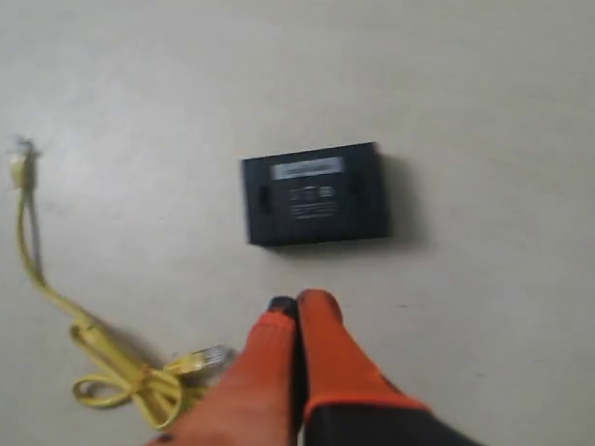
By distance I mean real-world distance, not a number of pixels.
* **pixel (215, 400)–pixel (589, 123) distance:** 269 mm.
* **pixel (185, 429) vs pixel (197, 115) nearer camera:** Pixel (185, 429).
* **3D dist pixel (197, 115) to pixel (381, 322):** 183 mm.
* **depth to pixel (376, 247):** 281 mm.
